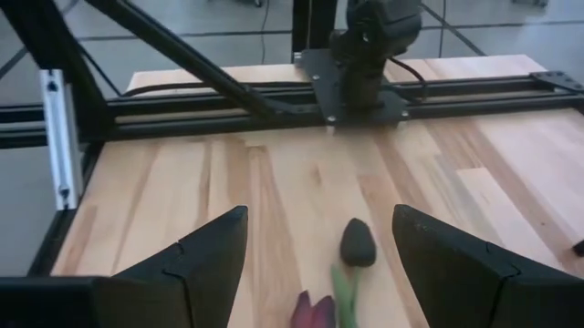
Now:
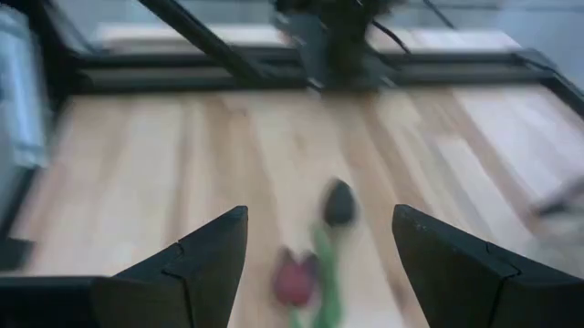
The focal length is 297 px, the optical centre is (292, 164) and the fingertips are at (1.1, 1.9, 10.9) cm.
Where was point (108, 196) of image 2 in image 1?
[132, 237]
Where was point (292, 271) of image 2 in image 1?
[309, 314]
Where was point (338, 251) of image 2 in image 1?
[357, 293]
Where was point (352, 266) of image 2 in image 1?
[373, 310]
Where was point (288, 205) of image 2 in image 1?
[307, 245]
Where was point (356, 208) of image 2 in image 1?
[375, 247]
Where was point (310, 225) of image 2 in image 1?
[329, 268]
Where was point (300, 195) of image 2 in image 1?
[318, 234]
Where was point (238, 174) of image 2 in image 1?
[257, 213]
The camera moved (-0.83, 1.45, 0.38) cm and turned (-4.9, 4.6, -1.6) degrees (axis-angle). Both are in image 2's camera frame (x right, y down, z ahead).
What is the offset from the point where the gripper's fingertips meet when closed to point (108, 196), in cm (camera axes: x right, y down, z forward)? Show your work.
Same point in image 1: (132, 237)
Lens distortion: small, but there's too little parallax to triangulate reliably
Depth by eye ≈ 28.7 cm
Right of the camera ≈ -18.1 cm
Down from the camera ≈ 3.1 cm
From the fingertips = (right, down, depth) - fingertips = (-18.1, 3.1, 28.7) - (1.1, 1.9, 10.9) = (-19.2, 1.2, 17.8) cm
Between the fingers? no
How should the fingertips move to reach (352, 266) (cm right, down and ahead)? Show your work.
Same point in image 1: (373, 310)
Lens distortion: small, but there's too little parallax to triangulate reliably
Depth by eye ≈ 27.0 cm
Right of the camera = (x - centre x) · depth / focal length = (352 - 292) · 27.0 / 297 = 5.5 cm
Down from the camera = (y - centre y) · depth / focal length = (266 - 164) · 27.0 / 297 = 9.3 cm
From the fingertips = (right, down, depth) - fingertips = (5.5, 9.3, 27.0) - (1.1, 1.9, 10.9) = (4.4, 7.4, 16.1) cm
Between the fingers? no
